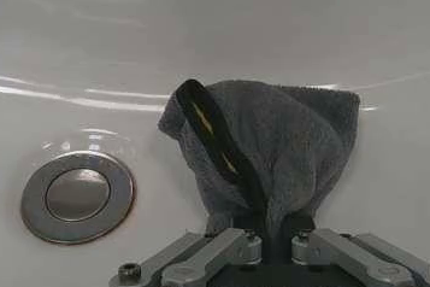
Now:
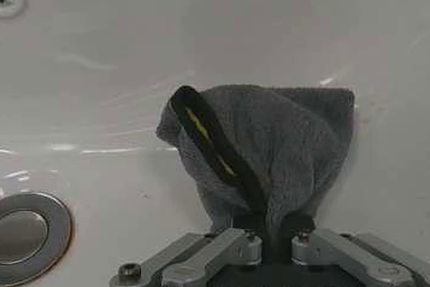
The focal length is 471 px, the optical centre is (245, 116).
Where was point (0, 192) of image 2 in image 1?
[66, 146]
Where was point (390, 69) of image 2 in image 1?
out of view
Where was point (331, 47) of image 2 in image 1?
[423, 29]
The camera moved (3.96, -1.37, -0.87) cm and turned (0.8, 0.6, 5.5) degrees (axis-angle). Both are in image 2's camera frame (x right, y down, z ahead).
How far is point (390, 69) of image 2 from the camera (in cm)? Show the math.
In image 1: out of view, so can't triangulate
Estimated depth ≈ 24.4 cm
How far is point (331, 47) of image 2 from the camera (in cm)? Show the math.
In image 1: (423, 29)
Lens distortion: small
Without the rotation = (423, 29) rotated by (-0.8, -0.6, -5.5) degrees = (408, 20)
Disparity in x = 408 − 331 = 77 px
Pixels from centre = 408 − 245 = 163 px
Depth = (focal length × move right − pixels from centre × move ahead) ÷ disparity = (471 × 3.96 − 163 × (-0.87)) ÷ 77 = (1865.16 − (-141.81)) ÷ 77 = 2006.97 ÷ 77 = 26.1 cm
